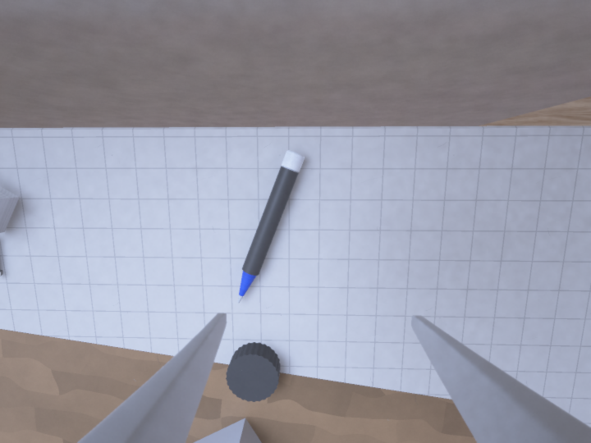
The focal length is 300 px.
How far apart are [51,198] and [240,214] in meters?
0.178

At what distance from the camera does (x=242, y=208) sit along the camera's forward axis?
27.7cm

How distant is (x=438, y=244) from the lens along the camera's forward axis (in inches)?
10.90

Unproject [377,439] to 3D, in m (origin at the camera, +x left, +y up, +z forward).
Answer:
(-0.085, -0.226, 0.312)

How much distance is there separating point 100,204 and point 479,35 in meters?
0.392

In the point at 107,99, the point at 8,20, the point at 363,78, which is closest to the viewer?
the point at 8,20

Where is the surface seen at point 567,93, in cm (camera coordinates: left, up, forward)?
(-44.7, 21.1, 49.5)

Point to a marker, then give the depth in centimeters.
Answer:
(270, 219), 26.1 centimeters

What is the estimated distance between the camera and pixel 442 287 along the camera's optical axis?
283mm

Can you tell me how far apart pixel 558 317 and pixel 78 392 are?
1.590ft

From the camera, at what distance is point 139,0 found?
22.7 centimetres

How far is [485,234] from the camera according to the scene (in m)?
0.274

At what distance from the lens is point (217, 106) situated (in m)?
0.597

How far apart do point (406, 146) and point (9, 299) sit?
41.0cm

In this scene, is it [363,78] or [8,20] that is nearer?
[8,20]

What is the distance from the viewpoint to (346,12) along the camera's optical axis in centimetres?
24.5

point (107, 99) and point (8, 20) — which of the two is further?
point (107, 99)

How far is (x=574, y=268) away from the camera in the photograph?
0.906 feet

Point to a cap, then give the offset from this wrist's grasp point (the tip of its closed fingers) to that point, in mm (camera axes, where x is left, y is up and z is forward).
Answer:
[254, 372], offset (48, -102, 163)
